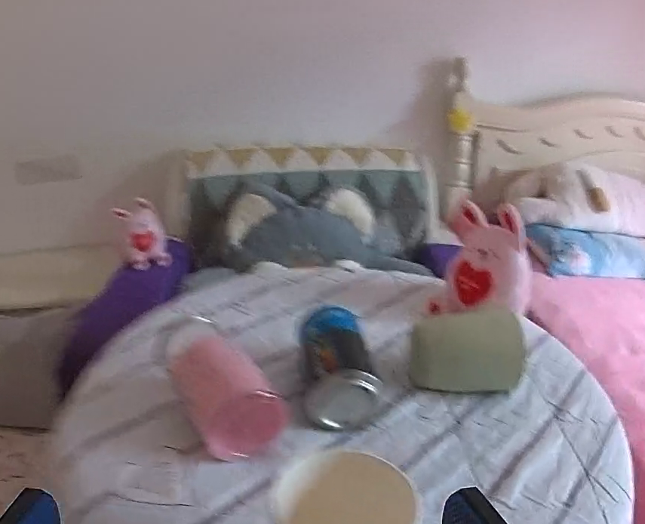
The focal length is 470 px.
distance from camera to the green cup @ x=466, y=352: 15.6 inches
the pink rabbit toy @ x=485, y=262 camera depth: 20.4 inches
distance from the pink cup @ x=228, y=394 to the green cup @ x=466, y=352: 8.4 inches
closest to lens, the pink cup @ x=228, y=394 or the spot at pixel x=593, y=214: The pink cup @ x=228, y=394
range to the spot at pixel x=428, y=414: 15.3 inches
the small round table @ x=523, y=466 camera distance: 12.8 inches
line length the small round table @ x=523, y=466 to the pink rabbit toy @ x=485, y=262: 9.9 inches
